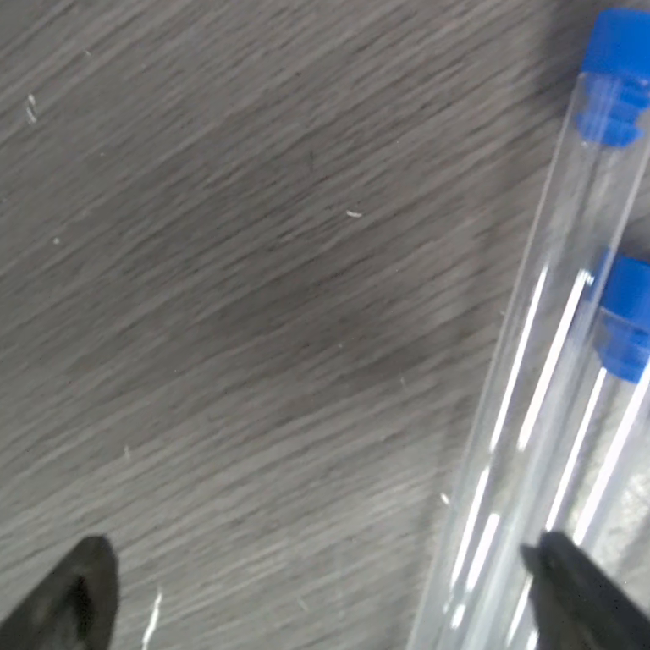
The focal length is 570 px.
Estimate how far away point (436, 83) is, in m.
0.115
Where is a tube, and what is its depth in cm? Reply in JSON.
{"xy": [637, 41], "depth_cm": 9.7}
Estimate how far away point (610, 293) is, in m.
0.108
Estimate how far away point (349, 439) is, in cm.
12.7
